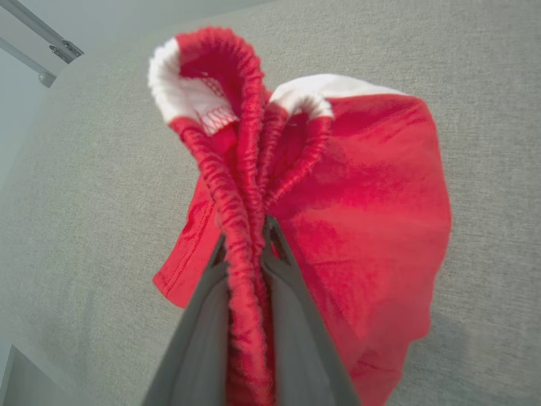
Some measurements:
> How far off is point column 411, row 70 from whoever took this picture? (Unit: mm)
approximately 215 mm
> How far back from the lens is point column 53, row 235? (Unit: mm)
approximately 314 mm
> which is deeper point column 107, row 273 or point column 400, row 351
point column 107, row 273
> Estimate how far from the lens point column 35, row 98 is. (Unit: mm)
approximately 719 mm
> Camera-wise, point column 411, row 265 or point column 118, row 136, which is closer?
point column 411, row 265
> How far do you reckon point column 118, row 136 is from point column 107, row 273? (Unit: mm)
approximately 165 mm
